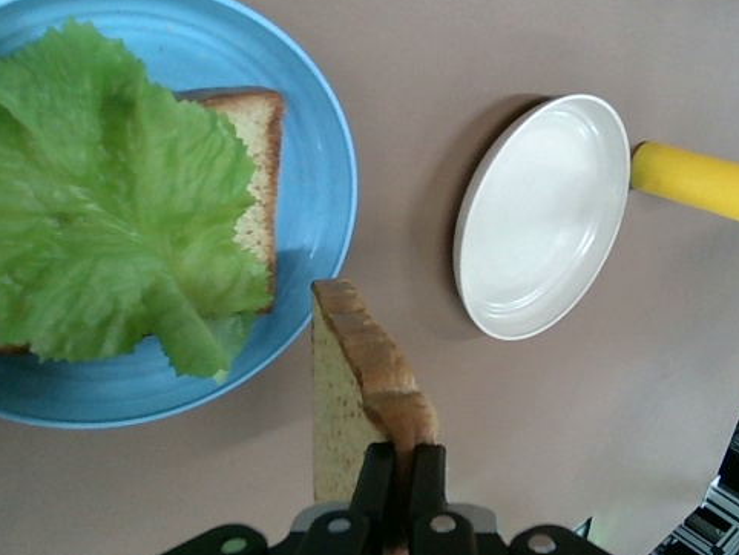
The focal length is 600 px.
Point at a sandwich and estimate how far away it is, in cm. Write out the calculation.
Position in the image: (111, 204)
Endpoints: (100, 358), (118, 41)
Size in the image = sqrt((118 - 100)^2 + (358 - 41)^2) = 318 px
Real size: about 12.1 cm
Distance = focal length * real size / size in the image = 600 * 12.1 / 318 = 22.8 cm
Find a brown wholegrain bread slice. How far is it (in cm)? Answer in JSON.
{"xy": [370, 400], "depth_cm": 16.0}
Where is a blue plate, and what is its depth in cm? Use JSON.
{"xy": [197, 39], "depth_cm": 25.7}
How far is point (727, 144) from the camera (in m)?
0.704
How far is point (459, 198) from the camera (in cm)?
41.9
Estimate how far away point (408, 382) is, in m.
0.169
